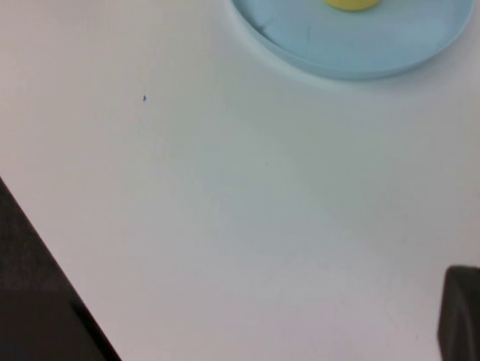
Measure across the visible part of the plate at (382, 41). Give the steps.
True span ~ 16.7 cm
Edges: (236, 10), (472, 10)
Span in pixels = 472 - 236 = 236 px
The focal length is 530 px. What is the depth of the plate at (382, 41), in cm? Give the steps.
Distance from the camera = focal length * true span / span in pixels = 530 * 16.7 / 236 = 37.5 cm
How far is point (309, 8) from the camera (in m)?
0.377
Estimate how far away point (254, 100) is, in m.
0.343
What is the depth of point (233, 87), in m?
0.347
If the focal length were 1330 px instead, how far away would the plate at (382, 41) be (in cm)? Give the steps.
Distance from the camera = focal length * true span / span in pixels = 1330 * 16.7 / 236 = 94.1 cm
